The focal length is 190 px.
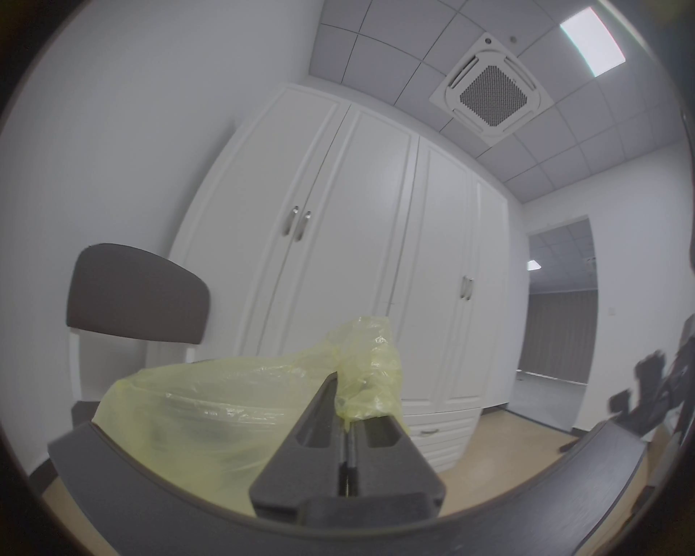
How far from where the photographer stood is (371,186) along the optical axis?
27.72 inches

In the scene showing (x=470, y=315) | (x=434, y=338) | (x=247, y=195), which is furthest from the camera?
(x=470, y=315)

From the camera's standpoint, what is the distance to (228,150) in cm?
55.9

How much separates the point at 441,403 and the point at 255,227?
1.067 meters

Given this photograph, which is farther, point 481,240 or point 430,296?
point 481,240

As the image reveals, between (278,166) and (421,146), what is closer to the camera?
(278,166)

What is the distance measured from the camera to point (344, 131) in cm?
69.8

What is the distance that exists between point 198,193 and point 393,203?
2.428 feet

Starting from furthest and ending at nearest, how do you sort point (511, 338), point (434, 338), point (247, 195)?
1. point (511, 338)
2. point (434, 338)
3. point (247, 195)

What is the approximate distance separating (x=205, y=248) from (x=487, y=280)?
49.44 inches

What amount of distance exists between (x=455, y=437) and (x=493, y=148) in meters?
2.714

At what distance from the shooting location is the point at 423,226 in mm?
754

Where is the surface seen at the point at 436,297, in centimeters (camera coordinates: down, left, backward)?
(7.6, -38.0, -74.2)

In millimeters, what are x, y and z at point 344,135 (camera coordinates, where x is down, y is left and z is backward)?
(-625, 7, -697)

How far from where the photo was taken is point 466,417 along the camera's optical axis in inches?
29.73

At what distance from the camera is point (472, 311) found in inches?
31.50

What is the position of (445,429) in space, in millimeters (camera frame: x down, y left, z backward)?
(755, -495, -710)

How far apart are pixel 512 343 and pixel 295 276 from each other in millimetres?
2573

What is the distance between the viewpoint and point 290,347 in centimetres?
56.9

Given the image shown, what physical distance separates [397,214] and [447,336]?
56.5cm

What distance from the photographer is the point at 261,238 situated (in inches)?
22.60

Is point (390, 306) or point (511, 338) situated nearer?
point (390, 306)

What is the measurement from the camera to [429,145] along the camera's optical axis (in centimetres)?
82.9
